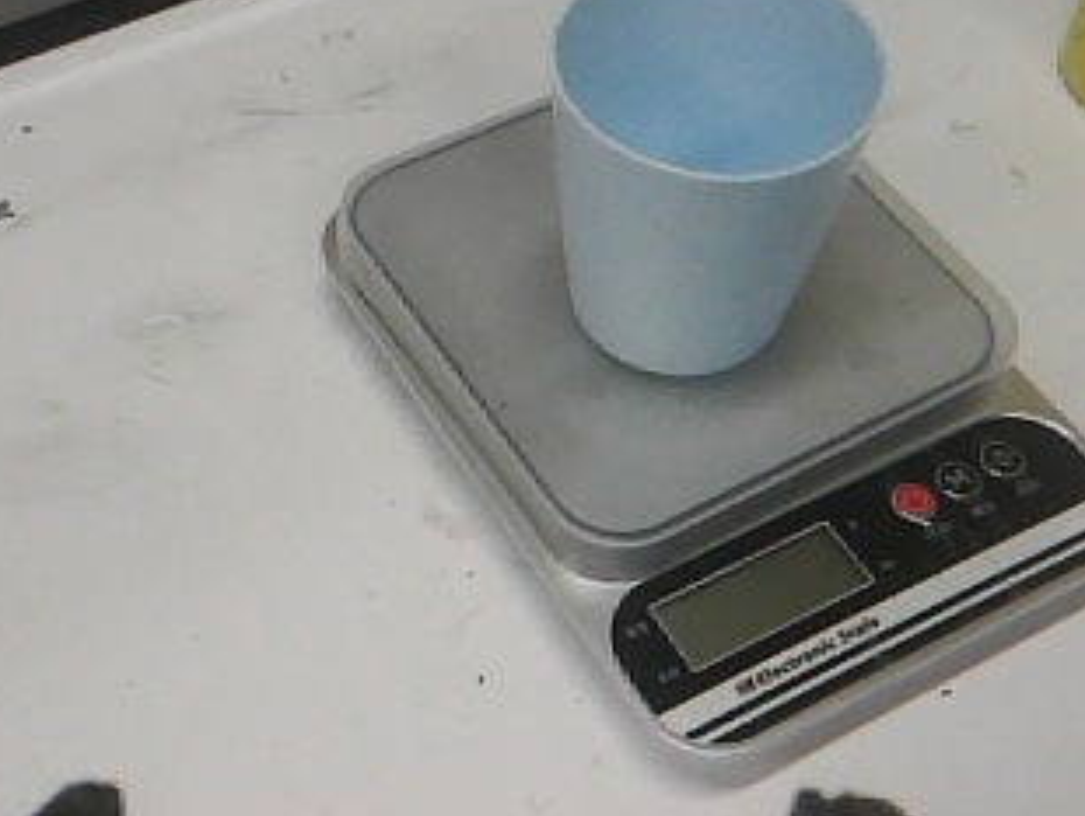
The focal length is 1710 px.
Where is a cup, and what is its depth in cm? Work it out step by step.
Pixel: (715, 78)
Opposite edges: (558, 162), (848, 162)
Size in the image = 848 - 558 = 290 px
True size ≈ 6.5 cm
Depth = focal length * true size / size in the image = 1710 * 6.5 / 290 = 38.3 cm
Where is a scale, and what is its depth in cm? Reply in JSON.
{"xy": [785, 541], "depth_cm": 42.9}
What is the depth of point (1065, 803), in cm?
41.4
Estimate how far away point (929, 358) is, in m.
0.448
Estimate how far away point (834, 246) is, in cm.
46.9
